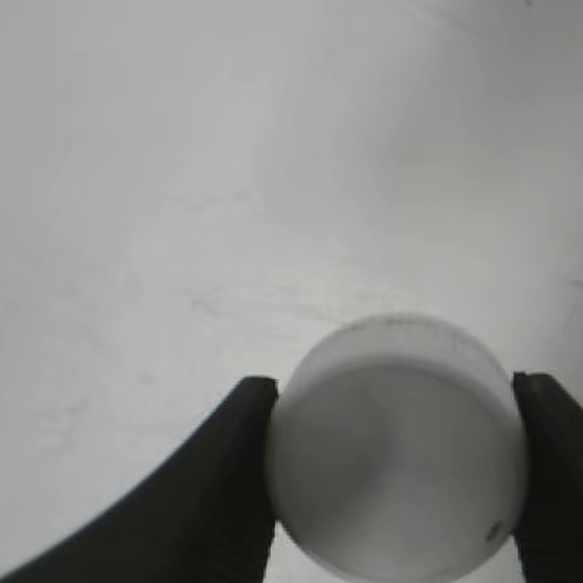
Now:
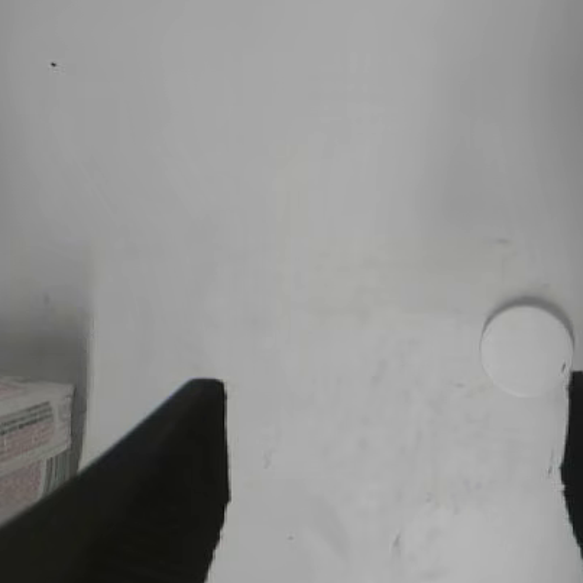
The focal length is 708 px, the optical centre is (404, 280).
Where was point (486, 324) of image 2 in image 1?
hidden
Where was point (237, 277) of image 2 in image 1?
[165, 225]
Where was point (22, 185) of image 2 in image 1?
out of view
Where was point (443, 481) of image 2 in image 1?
hidden
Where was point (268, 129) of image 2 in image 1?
[263, 6]
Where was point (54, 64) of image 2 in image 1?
out of view
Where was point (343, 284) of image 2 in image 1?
[326, 280]
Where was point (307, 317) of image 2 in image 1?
[260, 312]
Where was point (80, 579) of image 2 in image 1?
on the gripper
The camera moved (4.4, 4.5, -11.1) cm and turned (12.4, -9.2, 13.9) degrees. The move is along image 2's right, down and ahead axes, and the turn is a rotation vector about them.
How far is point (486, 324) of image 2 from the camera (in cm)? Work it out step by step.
In image 1: hidden, so can't triangulate
Depth by eye: about 30.3 cm
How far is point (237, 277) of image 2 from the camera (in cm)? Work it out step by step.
In image 1: (165, 225)
Lens distortion: small
With the camera's turn undone = (165, 225) rotated by (-12.4, 9.2, -13.9) degrees = (295, 421)
Parallax in y = 421 - 277 = 144 px
Pixels from centre = 421 - 280 = 141 px
Depth = (focal length * move down - pixels from centre * move ahead) / parallax = (708 * 4.5 - 141 * (-11.1)) / 144 = (3186 - (-1565.1)) / 144 = 4751.1 / 144 = 33.0 cm
